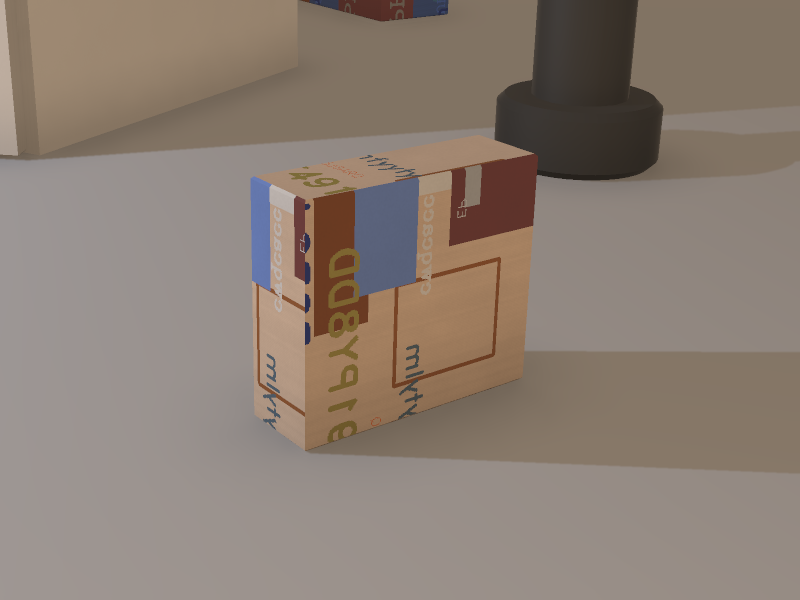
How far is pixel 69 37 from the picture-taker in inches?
26.52

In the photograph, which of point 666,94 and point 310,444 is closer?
point 310,444

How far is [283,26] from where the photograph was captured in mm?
864

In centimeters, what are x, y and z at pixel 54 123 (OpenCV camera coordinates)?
(-18.2, -9.3, 67.6)

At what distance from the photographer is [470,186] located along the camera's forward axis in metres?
0.393

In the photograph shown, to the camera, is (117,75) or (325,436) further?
(117,75)

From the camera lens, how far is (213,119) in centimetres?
74.9

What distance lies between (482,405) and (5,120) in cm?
35.0

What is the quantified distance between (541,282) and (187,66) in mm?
341

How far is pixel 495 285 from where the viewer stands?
41.4 centimetres

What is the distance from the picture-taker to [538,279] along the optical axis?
0.524 m

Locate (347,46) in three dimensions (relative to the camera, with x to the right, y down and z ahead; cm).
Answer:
(-3.9, -19.0, 96.1)

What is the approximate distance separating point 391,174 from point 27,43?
1.114 feet

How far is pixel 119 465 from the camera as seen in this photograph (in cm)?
37.5

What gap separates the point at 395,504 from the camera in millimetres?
360

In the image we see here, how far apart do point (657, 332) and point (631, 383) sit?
47 millimetres

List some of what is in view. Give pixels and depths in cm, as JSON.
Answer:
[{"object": "box", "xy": [388, 284], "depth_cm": 38.4}]

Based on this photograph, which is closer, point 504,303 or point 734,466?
point 734,466
